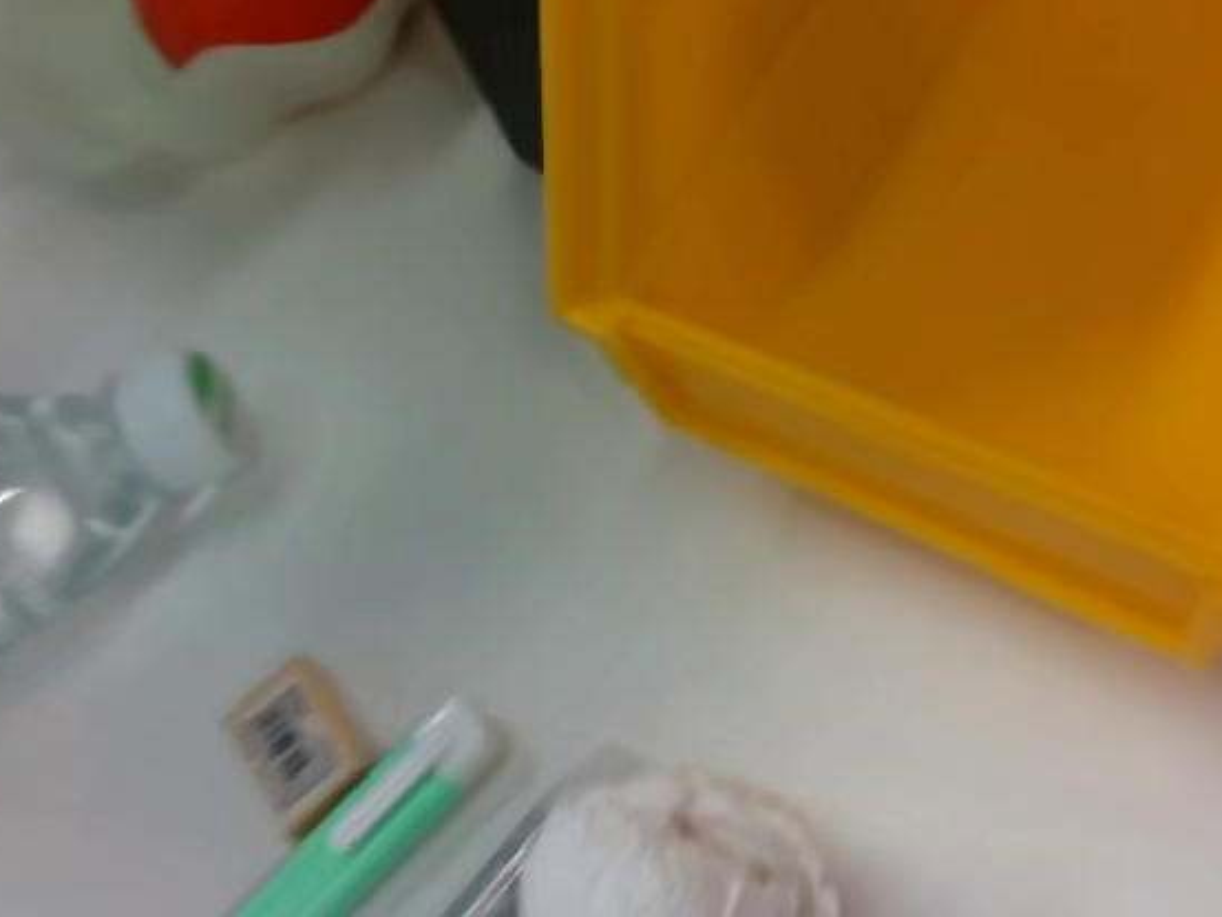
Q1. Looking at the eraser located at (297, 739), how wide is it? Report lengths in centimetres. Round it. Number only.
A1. 2

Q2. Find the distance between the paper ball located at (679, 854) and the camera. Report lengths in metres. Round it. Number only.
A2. 0.22

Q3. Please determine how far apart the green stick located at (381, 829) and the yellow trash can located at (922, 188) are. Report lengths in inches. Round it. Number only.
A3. 7

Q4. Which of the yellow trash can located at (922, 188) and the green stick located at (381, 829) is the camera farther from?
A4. yellow trash can

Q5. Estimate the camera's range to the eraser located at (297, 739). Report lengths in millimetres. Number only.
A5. 281

